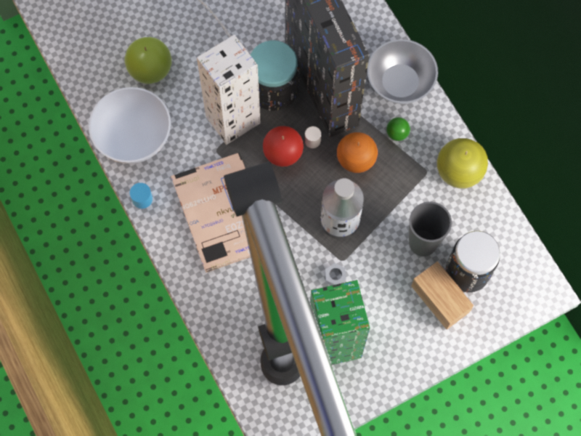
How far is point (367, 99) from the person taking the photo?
199.3 centimetres

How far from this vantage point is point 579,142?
7.166 feet

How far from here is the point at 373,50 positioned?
6.640 ft

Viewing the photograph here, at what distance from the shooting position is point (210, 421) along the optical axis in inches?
102.69

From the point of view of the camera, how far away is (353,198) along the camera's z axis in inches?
70.61

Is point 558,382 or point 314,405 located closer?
point 314,405

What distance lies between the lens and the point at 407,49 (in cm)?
199.6

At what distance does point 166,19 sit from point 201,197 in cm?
34.2

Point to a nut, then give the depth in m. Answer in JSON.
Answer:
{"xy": [332, 269], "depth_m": 1.880}

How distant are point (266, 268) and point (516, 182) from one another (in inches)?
51.72

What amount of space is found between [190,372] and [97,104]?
2.939 feet

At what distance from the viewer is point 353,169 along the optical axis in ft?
6.27

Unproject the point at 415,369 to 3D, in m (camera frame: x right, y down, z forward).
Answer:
(0.195, 0.237, 1.839)

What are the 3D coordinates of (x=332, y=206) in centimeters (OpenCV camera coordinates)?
(6.4, -1.7, 180.3)

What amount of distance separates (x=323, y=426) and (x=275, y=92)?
705mm

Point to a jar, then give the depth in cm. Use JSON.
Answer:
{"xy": [276, 74], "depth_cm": 189.3}

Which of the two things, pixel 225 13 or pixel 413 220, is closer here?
pixel 413 220

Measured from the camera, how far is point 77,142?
111.39 inches

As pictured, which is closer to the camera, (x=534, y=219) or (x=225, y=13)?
(x=225, y=13)
